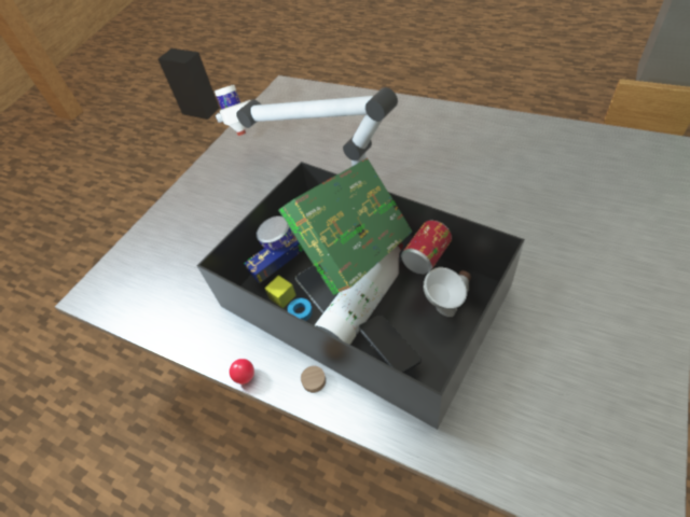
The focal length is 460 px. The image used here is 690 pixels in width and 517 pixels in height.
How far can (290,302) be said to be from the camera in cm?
114.1

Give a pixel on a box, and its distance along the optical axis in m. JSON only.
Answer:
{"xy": [346, 225], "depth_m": 0.965}

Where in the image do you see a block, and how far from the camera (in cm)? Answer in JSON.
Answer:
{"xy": [280, 291], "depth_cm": 110.6}

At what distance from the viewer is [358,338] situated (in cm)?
105.5

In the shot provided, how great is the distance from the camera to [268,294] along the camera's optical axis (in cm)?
113.0

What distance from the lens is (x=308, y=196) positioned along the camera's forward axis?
919 mm

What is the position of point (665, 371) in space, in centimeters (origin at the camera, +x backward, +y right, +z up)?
(-93.1, 65.3, -22.9)

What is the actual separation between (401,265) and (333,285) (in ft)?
0.95

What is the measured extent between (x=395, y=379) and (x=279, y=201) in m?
0.58

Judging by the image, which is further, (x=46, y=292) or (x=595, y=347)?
(x=46, y=292)

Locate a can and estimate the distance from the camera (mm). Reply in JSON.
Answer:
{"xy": [274, 233], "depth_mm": 1084}

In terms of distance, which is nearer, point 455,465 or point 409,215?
point 455,465

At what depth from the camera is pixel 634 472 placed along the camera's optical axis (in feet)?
2.70

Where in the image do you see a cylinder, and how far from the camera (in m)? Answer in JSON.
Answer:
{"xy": [313, 379], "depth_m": 0.985}

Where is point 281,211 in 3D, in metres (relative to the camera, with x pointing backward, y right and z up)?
(-0.926, -0.128, 0.095)

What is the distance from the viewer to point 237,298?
3.390 ft

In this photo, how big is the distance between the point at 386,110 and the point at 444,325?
51.9 cm

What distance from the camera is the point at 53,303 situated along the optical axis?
2.22 meters

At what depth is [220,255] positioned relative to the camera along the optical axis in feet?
3.54

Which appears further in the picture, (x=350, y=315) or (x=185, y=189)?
(x=185, y=189)

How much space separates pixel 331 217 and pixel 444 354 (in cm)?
39.2
